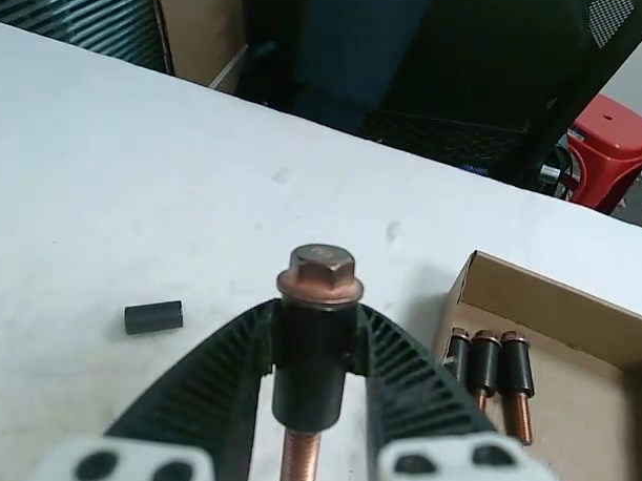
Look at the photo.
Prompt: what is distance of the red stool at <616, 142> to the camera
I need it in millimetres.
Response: about 1173 mm

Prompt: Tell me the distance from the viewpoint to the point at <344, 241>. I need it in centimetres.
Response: about 38.5 cm

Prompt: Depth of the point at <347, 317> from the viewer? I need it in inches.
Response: about 4.5 in

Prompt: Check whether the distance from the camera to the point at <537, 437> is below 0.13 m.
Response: no

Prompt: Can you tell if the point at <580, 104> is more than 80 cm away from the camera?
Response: no

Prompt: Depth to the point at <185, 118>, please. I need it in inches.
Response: about 18.6 in

